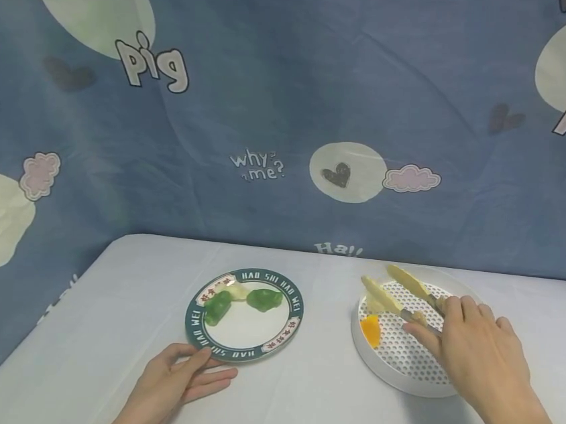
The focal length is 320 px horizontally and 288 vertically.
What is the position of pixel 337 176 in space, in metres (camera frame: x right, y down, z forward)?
(0.089, -0.065, 0.523)

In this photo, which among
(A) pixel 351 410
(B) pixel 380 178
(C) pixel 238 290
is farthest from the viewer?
(C) pixel 238 290

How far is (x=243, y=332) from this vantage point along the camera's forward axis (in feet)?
1.683

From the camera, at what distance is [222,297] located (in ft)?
1.791

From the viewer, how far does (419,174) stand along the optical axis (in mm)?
490

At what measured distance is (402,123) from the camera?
0.445 m

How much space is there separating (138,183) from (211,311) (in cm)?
29.0

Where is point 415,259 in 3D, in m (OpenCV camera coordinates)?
(0.268, 0.107, 0.623)

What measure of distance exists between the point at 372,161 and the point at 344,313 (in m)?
0.286

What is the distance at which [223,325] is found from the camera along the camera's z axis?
1.723 ft

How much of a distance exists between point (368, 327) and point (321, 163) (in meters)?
0.302

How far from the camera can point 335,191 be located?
21.62 inches

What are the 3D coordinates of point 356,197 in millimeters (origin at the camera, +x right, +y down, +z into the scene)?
(125, -28, 545)

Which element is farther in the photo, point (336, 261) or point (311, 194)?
point (336, 261)

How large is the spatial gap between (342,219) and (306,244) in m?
0.113

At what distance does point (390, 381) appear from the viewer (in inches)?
17.50

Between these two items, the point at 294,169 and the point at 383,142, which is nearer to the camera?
the point at 383,142

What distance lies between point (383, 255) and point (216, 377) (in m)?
0.379

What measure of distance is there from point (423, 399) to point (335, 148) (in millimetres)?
427

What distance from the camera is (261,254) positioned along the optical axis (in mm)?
666

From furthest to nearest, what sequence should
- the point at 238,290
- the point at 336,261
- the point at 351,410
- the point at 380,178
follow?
the point at 336,261
the point at 238,290
the point at 380,178
the point at 351,410

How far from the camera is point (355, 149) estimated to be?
48.0cm

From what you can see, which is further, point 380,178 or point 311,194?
point 311,194
